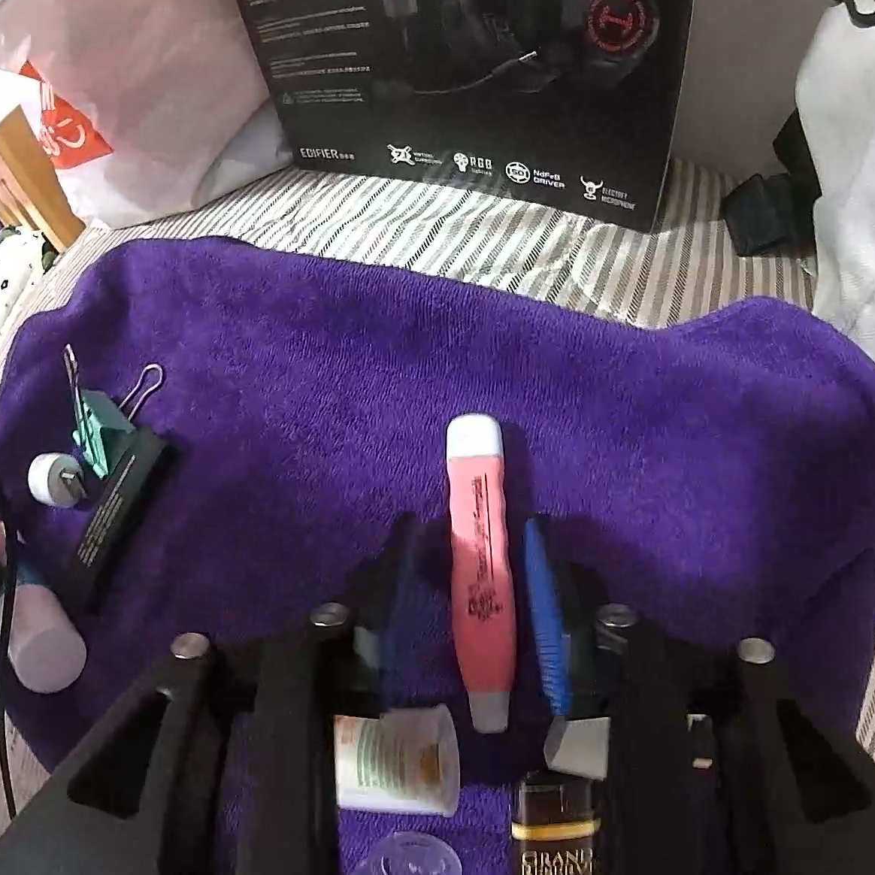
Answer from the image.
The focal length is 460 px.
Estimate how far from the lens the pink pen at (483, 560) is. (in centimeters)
Approximately 11.5 cm.
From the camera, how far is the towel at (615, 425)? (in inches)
Approximately 5.1 in.
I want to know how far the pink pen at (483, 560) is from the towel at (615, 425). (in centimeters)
Approximately 5.3 cm.
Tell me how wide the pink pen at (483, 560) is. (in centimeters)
Approximately 1.6 cm.
